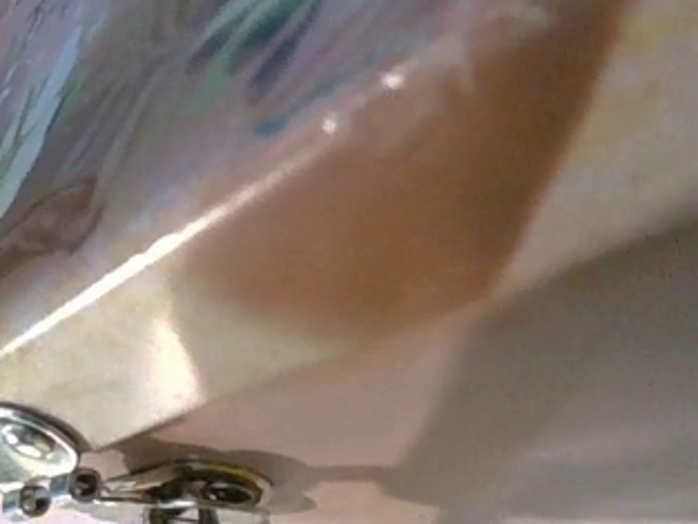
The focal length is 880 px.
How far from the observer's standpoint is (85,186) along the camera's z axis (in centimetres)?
6.7

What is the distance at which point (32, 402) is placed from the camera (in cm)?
7.7

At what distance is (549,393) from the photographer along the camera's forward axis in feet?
0.222

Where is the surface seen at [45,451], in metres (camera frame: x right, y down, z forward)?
(-0.030, 0.019, 0.083)

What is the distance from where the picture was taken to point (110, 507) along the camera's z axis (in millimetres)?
91

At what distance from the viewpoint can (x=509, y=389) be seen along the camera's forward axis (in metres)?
0.068

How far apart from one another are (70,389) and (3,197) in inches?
0.89

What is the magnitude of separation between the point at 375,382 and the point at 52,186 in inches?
1.27

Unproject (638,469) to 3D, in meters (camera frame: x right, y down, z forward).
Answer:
(0.025, 0.018, 0.078)

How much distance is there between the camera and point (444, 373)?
0.067 meters

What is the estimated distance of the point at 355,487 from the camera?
0.089m

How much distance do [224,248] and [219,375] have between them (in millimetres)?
17

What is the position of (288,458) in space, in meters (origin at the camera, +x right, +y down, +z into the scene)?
(-0.006, 0.019, 0.083)

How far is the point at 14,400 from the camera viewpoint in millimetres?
76

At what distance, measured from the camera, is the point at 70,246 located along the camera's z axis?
0.210 feet
